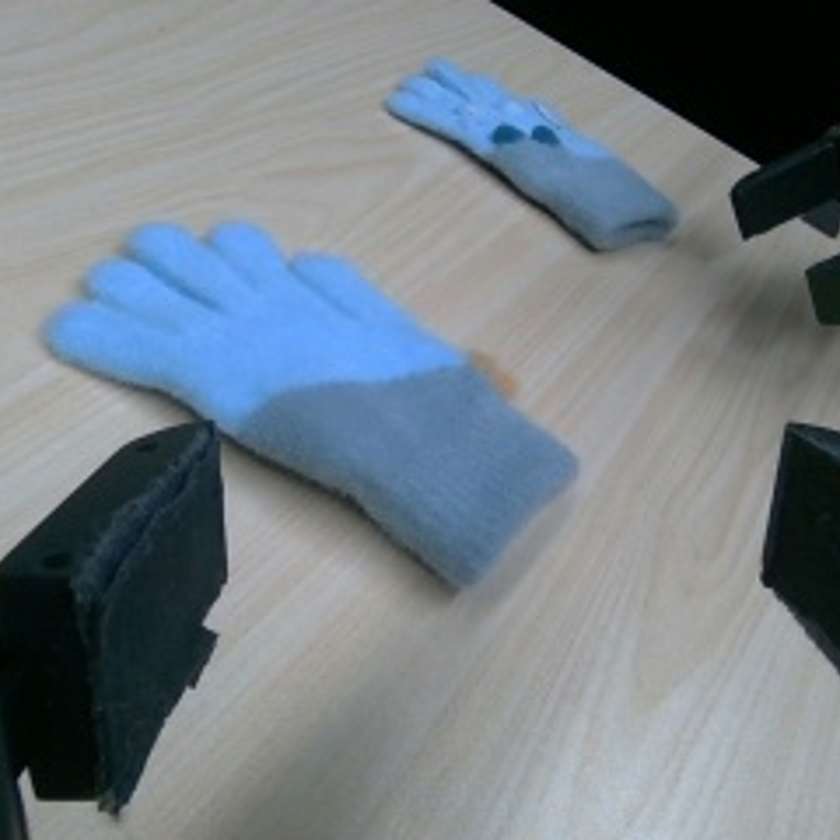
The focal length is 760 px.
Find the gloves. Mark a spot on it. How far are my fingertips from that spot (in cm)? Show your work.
Where the fingertips would meet: at (495, 470), depth ≈ 11.4 cm
Gloves: at (302, 393), depth ≈ 18.4 cm
Forward = object depth - fingertip depth = 18.4 - 11.4 = 7.0 cm
Right of the fingertips ≈ -4.1 cm
Down from the fingertips ≈ -1.4 cm
Straight-line distance = √(forward² + right² + down²) = √(7.0² + (-4.1)² + (-1.4)²) = 8.2 cm
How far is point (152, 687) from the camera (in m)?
0.077
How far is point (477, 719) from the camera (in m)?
0.159
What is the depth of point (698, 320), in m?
0.295
